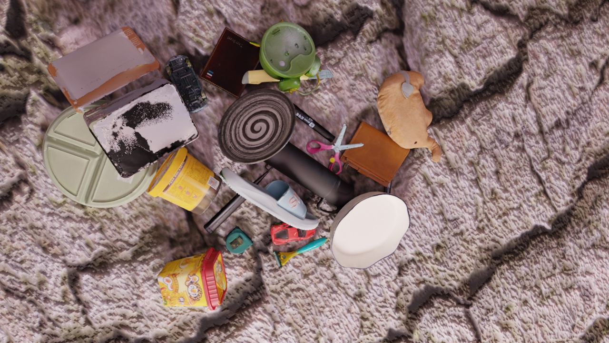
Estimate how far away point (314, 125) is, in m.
0.970
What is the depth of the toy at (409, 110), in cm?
98.9
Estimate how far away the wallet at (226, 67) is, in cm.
92.9
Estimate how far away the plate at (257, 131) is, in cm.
91.3
